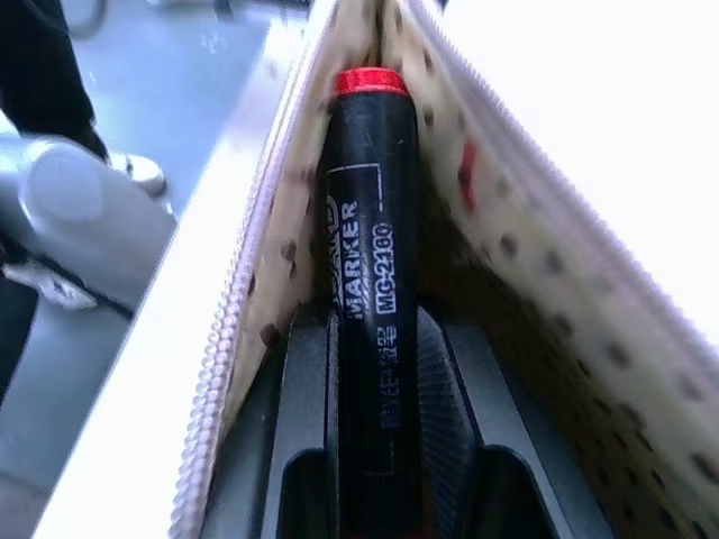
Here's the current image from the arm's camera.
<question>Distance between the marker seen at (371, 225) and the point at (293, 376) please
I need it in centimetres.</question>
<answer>Best guess: 3.2 centimeters.</answer>
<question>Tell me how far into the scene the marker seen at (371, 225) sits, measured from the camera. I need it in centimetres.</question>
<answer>I'd say 8.2 centimeters.</answer>
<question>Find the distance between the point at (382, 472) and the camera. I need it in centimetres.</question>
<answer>Somewhere near 8.6 centimeters.</answer>
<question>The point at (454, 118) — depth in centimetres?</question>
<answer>I'd estimate 8.8 centimeters.</answer>
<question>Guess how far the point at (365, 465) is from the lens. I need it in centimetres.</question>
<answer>It's roughly 8.7 centimeters from the lens.</answer>
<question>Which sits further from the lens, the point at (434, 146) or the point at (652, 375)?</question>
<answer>I'd go with the point at (434, 146).</answer>
